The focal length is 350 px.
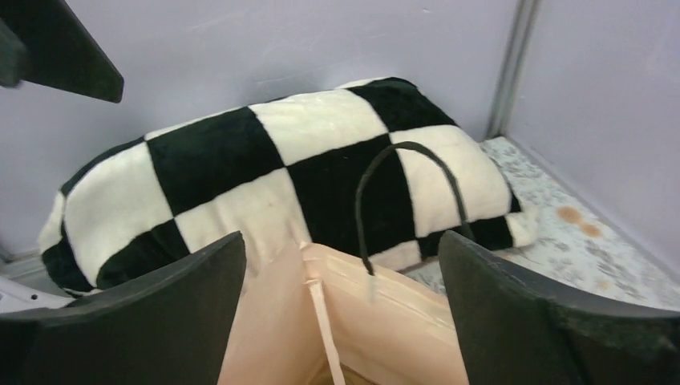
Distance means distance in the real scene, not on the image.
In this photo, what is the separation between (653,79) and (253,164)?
0.549m

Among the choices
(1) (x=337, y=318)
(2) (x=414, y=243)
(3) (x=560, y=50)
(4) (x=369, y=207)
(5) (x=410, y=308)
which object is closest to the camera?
(5) (x=410, y=308)

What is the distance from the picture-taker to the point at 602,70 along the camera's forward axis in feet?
1.743

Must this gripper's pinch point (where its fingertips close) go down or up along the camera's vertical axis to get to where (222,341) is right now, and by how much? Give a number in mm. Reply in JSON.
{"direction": "down", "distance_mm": 33}

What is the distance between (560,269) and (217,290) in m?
0.555

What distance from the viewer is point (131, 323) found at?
0.233 ft

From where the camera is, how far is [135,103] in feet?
1.726

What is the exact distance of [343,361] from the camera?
0.378 meters

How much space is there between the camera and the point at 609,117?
21.30 inches

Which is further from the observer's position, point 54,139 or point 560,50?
point 560,50

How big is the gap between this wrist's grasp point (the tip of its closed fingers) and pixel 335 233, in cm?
30.2

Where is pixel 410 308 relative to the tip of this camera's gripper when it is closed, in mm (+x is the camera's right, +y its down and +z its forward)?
(49, 61, 96)

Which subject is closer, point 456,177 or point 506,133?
point 456,177

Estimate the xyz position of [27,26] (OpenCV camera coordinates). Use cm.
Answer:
(-13.7, -7.4, 15.0)

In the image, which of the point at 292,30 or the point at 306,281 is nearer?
the point at 306,281

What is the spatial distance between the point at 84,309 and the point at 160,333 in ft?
0.061

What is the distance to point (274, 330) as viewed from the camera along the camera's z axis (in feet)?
0.889

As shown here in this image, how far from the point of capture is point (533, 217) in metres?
0.554

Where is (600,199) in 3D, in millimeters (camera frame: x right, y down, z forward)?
(447, 5, 597)

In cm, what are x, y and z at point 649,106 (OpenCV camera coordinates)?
(43.0, -12.7, 48.3)

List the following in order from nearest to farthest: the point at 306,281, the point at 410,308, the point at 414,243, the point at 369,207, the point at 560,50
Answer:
the point at 410,308 < the point at 306,281 < the point at 369,207 < the point at 414,243 < the point at 560,50

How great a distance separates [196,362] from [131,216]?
368 mm

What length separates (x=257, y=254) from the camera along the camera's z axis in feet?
1.381

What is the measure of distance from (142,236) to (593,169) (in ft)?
2.291

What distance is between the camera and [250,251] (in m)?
0.416

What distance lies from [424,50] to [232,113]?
1.169 ft

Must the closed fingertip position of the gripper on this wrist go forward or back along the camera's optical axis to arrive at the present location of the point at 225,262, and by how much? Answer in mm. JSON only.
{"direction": "back", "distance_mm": 23}
